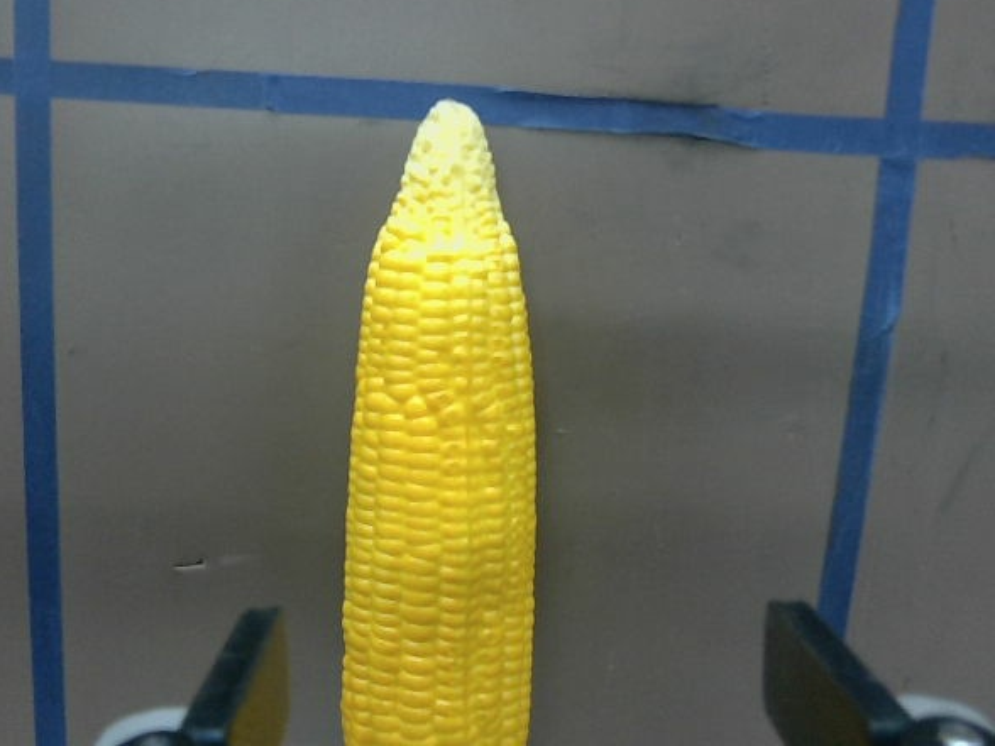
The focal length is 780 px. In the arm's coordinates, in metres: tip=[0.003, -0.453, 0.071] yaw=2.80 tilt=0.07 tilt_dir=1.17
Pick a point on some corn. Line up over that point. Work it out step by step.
Corn: at (440, 530)
Going straight down, the gripper lands at: (509, 556)
Error right in the picture ≈ -0.017 m
Error up in the picture ≈ 0.009 m
Picture right, in the arm's axes = (cos(yaw), sin(yaw)) = (cos(2.80), sin(2.80)) = (-0.942, 0.335)
Picture up, in the arm's axes = (-sin(yaw), cos(yaw)) = (-0.335, -0.942)
Move = error right · picture right + error up · picture up = -0.017 · (-0.942, 0.335) + 0.009 · (-0.335, -0.942) = (0.013, -0.014) m
Goal = tip + move = (0.003, -0.453) + (0.013, -0.014) = (0.016, -0.467) m
Length of the move = √(0.013² + (-0.014)²) = 0.019 m
Lined up before the move (within 0.02 m)? 0.019 < 0.02, so yes
